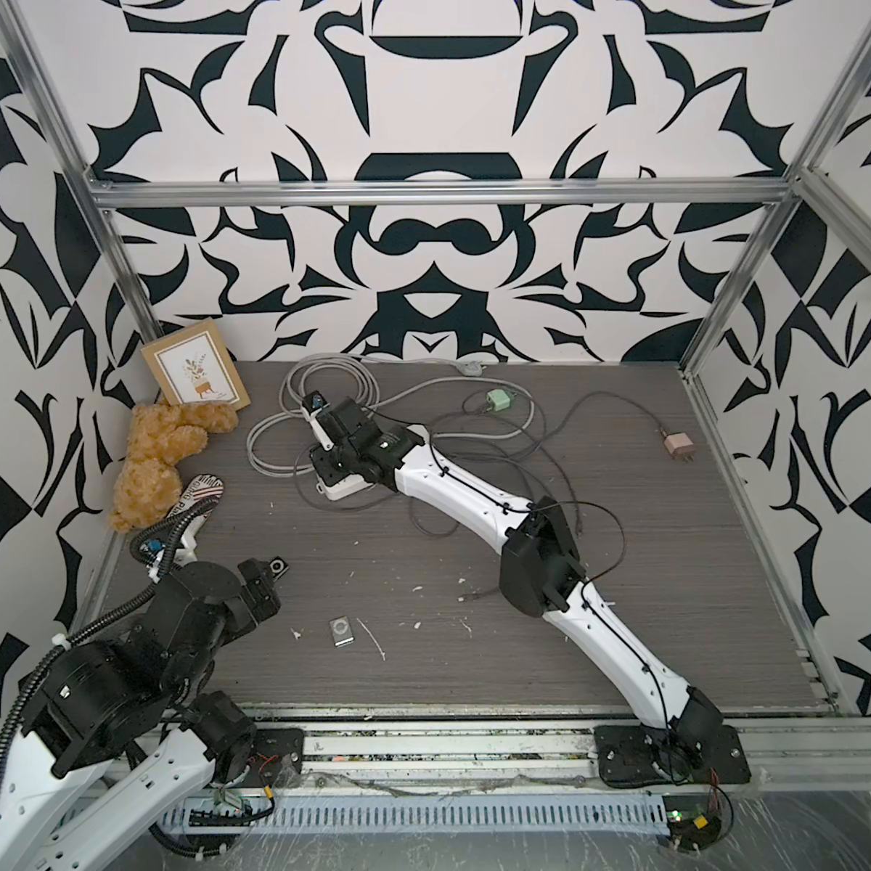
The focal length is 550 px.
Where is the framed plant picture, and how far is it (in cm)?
(192, 366), 106.7 cm
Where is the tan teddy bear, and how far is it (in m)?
(149, 480), 0.936 m
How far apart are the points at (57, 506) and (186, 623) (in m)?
0.550
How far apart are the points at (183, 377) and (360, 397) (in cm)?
34.8
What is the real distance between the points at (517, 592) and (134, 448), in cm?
71.5
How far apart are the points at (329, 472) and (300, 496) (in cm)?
6.7
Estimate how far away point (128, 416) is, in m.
1.024
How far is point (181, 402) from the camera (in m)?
1.068
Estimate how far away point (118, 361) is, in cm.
106.9
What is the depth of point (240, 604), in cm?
49.3
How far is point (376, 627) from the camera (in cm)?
87.2
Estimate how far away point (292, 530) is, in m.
0.974
